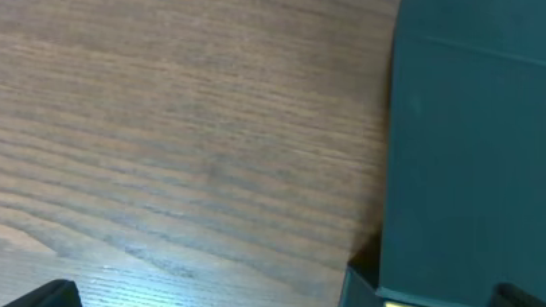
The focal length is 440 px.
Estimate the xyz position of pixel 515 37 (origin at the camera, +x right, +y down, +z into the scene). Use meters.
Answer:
(0.175, -0.084, 0.309)

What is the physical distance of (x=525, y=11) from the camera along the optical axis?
0.310 meters

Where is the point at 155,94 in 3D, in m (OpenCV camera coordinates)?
(-0.081, -0.041, 0.304)

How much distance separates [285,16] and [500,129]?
16.2 cm

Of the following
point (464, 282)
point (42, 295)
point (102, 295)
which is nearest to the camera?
point (42, 295)

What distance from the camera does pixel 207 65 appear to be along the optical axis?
0.305m

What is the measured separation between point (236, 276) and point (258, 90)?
0.128 meters

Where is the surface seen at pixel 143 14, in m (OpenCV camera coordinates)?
(-0.091, -0.098, 0.307)

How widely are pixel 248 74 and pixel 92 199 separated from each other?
0.137m

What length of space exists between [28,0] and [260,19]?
0.164m

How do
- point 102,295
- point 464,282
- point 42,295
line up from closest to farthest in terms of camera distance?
1. point 42,295
2. point 464,282
3. point 102,295

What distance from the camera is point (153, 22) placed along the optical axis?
30.7cm

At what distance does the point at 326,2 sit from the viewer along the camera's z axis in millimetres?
309

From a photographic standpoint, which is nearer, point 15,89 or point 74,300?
point 74,300

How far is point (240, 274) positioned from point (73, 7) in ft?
0.719

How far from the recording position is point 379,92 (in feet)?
1.001

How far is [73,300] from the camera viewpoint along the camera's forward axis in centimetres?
9.4

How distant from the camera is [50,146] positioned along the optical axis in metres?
0.301

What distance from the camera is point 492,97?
0.287 m

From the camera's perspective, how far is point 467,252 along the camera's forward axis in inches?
9.04

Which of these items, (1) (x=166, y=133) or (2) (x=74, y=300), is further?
(1) (x=166, y=133)

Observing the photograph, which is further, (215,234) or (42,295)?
(215,234)

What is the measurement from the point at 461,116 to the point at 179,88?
18.9cm
